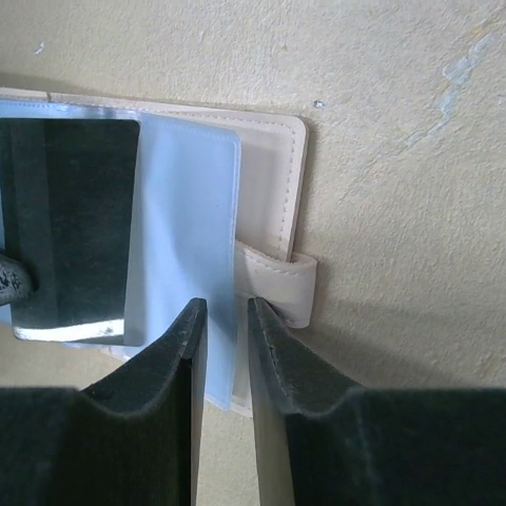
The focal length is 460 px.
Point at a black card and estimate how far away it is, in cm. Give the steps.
Position in the image: (66, 158)
Opposite edges: (64, 326), (67, 119)
Span in pixels = sqrt((67 - 64)**2 + (326 - 119)**2) = 207 px
Physical span ~ 7.9 cm
Distance from the camera = focal length * physical span / span in pixels = 460 * 7.9 / 207 = 17.6 cm
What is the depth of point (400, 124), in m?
0.120
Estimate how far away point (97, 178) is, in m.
0.163
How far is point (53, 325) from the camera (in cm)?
18.3
